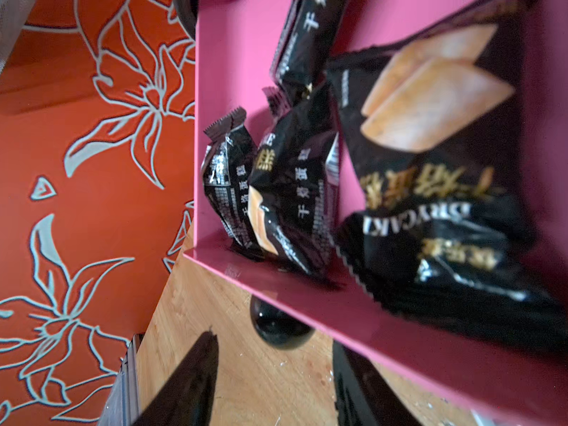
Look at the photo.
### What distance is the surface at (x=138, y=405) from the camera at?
Its depth is about 40.6 cm.

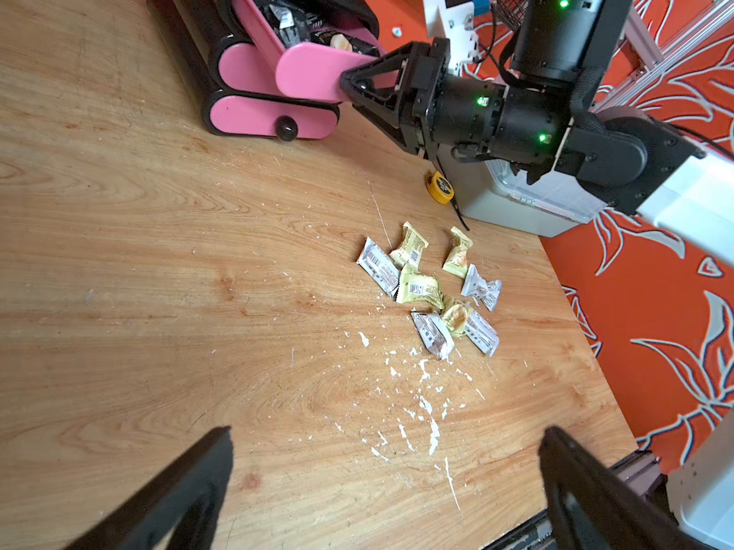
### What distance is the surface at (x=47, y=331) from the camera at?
Its depth is about 24.0 cm.

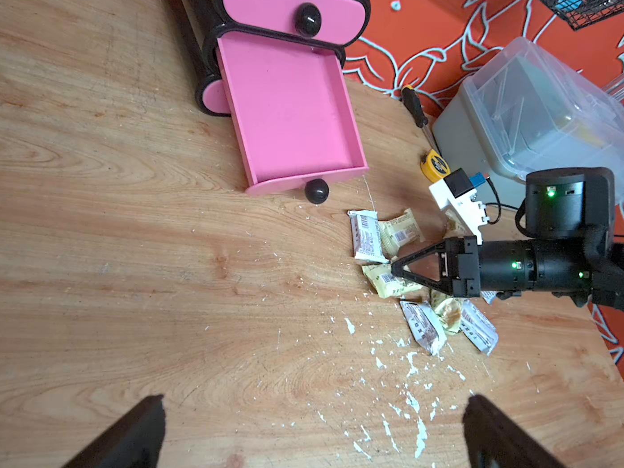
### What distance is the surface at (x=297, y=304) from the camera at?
Its depth is about 33.8 cm.

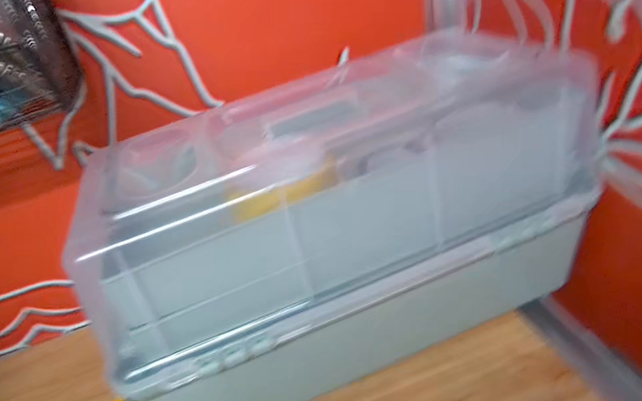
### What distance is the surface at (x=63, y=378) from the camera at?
Its depth is about 48.4 cm.

